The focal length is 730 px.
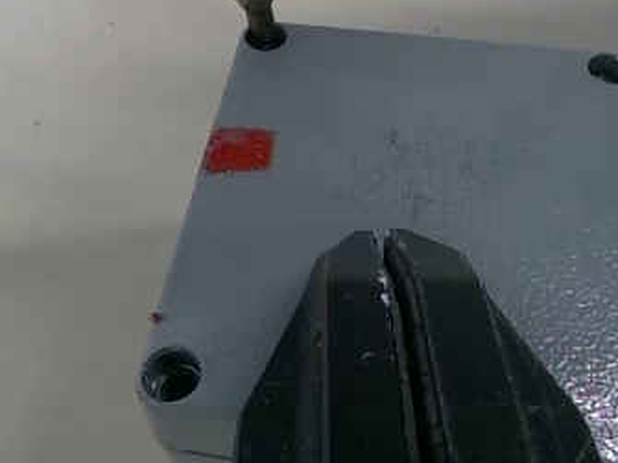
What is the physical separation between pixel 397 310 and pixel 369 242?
0.02 metres

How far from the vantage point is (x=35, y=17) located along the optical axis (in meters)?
0.22

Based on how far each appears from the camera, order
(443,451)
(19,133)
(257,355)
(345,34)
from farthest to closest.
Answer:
(19,133) > (345,34) > (257,355) > (443,451)

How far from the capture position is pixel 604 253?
4.10 inches

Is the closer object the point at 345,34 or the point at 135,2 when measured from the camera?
the point at 345,34

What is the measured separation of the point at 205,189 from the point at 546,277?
5.0 centimetres

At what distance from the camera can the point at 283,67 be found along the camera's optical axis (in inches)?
4.82

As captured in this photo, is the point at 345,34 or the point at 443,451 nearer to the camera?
the point at 443,451

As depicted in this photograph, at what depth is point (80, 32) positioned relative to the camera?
21.3 cm

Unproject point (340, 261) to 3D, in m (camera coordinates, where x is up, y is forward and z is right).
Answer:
(-0.003, 0.089, 0.004)

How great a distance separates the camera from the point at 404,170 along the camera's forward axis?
0.11 metres

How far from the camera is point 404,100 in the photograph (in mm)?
119

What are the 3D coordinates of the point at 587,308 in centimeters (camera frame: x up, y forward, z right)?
(-1.0, 9.9, 3.7)

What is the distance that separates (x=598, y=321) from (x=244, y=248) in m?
0.05

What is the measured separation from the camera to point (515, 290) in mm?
100

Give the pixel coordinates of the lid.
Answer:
(428, 227)

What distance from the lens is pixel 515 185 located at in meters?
0.11

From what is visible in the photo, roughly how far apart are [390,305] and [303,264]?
26mm
